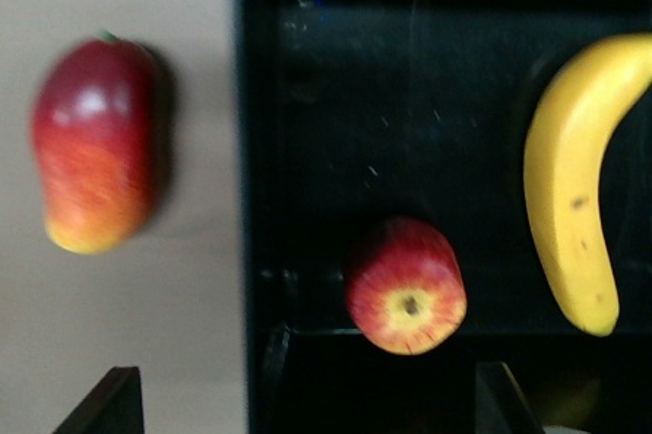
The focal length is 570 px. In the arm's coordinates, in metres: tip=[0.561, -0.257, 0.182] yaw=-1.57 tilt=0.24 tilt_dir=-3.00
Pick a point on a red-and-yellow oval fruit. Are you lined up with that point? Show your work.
Red-and-yellow oval fruit: pixel (95, 145)
Going straight down, the gripper lands at: (319, 168)
Error right in the picture ~ -0.106 m
Error up in the picture ~ 0.034 m
Picture right, in the arm's axes = (cos(yaw), sin(yaw)) = (cos(-1.57), sin(-1.57)) = (0.001, -1.000)
Picture up, in the arm's axes = (-sin(yaw), cos(yaw)) = (1.000, 0.001)
Move = error right * picture right + error up * picture up = -0.106 * (0.001, -1.000) + 0.034 * (1.000, 0.001) = (0.034, 0.106) m
New position = tip + move = (0.561, -0.257) + (0.034, 0.106) = (0.595, -0.151) m
Length of the move = sqrt(0.034**2 + 0.106**2) = 0.111 m
Lined up (within 0.02 m)? 0.111 >= 0.02, so no
